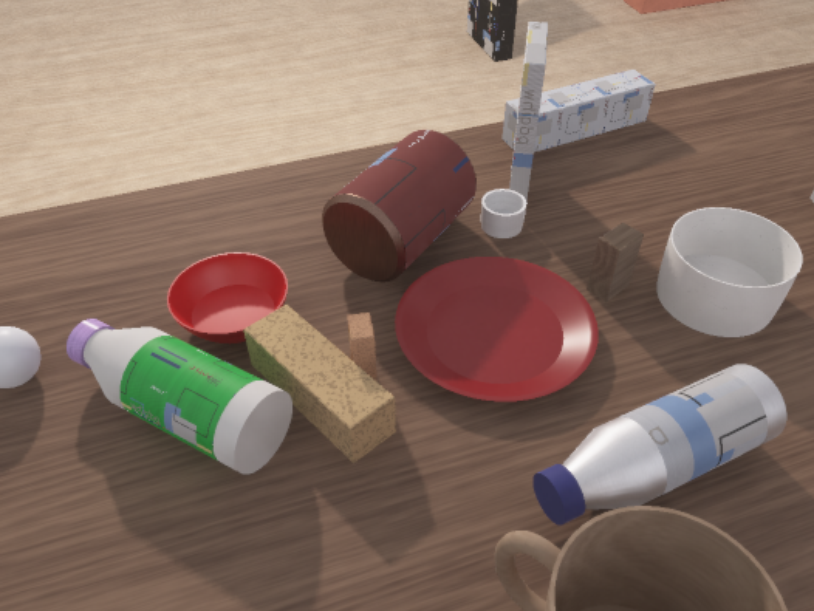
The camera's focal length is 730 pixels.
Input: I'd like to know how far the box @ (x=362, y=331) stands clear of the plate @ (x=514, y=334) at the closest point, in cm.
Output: 2.0
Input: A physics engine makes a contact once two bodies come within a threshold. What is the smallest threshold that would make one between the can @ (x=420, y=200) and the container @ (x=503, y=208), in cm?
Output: 0.7
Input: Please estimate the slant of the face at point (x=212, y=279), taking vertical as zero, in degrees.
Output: 33
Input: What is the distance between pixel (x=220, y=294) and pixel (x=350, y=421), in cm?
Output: 17.4
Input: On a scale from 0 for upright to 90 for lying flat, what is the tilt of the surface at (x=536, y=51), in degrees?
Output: 90
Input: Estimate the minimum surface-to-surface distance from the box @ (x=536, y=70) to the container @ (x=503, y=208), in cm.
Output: 0.9
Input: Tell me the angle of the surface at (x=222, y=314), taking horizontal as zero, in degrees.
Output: 0
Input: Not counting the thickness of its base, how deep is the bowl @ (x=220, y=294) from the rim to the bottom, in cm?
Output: 2.1
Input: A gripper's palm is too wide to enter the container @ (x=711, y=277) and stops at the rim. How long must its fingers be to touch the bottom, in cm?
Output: 4.3
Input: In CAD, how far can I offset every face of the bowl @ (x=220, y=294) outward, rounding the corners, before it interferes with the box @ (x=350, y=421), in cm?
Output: 0.4
